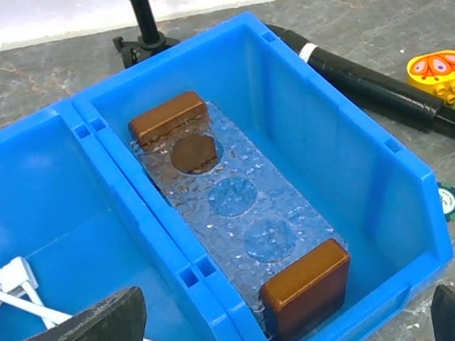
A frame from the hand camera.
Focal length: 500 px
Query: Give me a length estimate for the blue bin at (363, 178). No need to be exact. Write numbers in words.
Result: twenty-five centimetres
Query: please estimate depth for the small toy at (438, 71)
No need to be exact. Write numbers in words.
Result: forty-six centimetres
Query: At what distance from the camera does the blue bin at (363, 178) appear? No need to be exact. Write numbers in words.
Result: thirty-six centimetres
